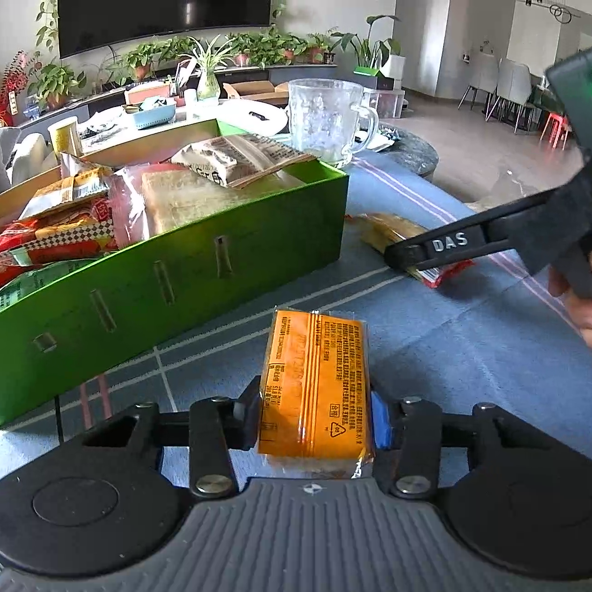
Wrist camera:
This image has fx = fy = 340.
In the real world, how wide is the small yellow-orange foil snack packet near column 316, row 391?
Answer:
about 4.2 cm
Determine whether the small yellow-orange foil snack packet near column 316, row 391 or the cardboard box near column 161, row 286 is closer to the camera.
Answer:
the small yellow-orange foil snack packet
